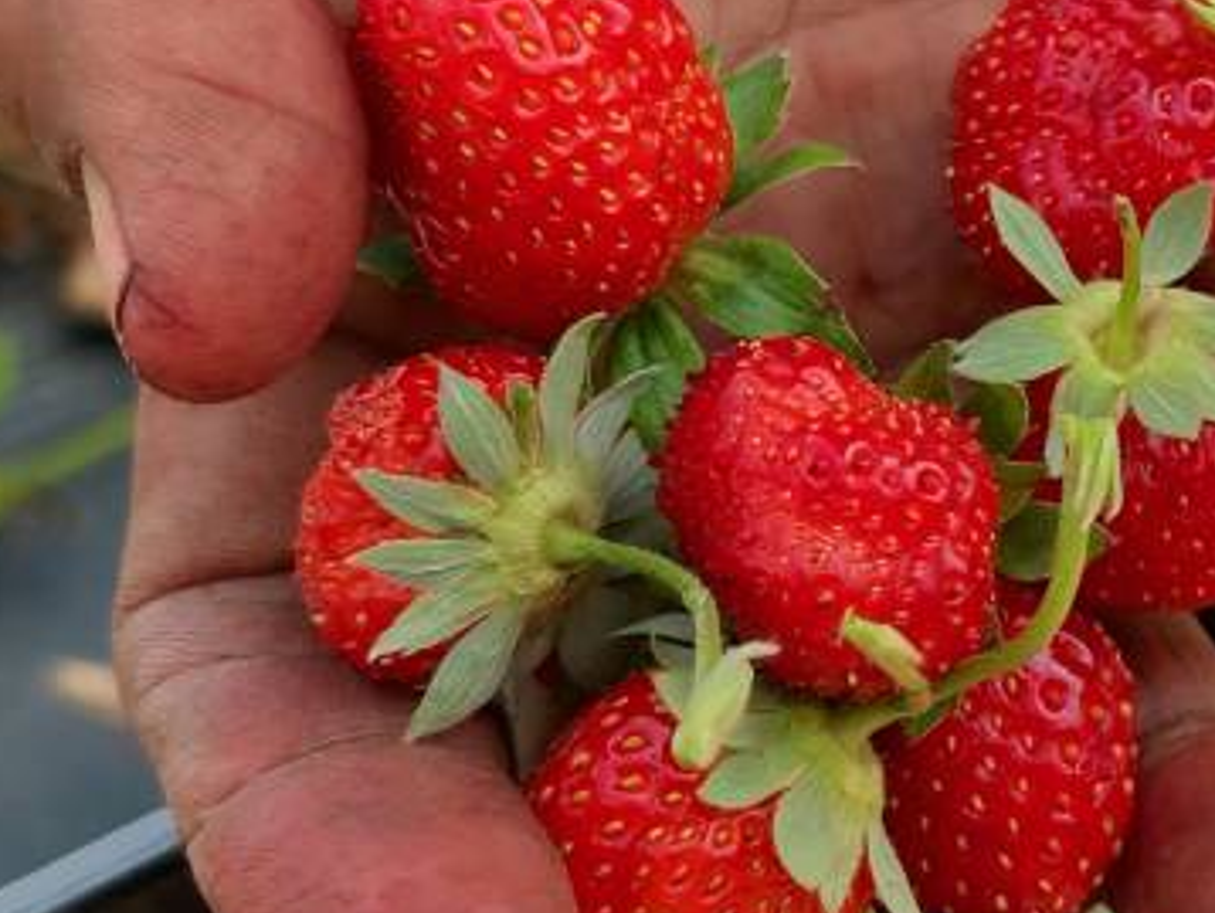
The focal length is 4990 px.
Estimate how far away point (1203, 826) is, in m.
0.395
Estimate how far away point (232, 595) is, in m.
0.386
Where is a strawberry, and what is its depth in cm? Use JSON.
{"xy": [1159, 72], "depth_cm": 39.2}
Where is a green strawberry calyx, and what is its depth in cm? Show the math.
Location: (510, 517)
Opposite edges: (412, 724), (609, 327)
Size in the image = √((609 − 412)² + (724 − 327)²) = 443 px
Physical size ≈ 3.2 cm
Distance = focal length × physical size / size in the image = 4990 × 3.2 / 443 = 36.0 cm
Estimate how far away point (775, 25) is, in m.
0.440
